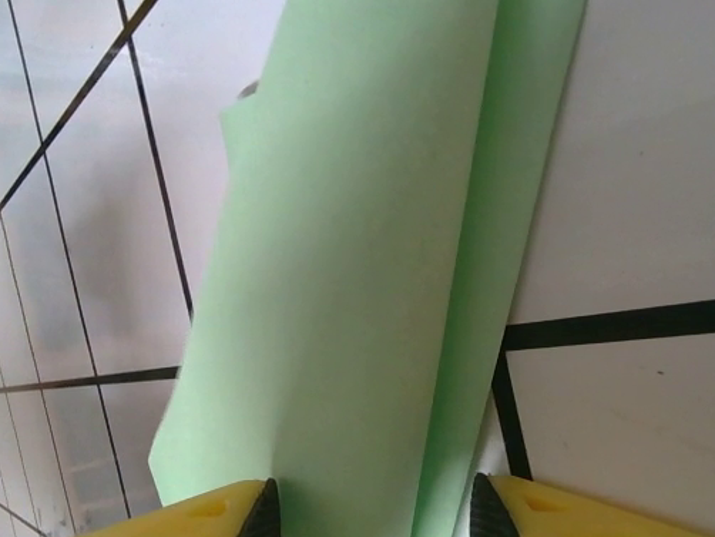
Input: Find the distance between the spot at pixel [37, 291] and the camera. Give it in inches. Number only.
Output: 11.0
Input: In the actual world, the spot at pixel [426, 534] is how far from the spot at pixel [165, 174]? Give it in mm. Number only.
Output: 118
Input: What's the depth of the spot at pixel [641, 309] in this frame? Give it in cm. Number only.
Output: 7.2
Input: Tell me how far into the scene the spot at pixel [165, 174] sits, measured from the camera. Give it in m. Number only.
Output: 0.161
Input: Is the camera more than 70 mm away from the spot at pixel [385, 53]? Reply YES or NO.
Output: YES
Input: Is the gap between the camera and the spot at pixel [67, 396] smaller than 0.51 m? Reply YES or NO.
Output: YES
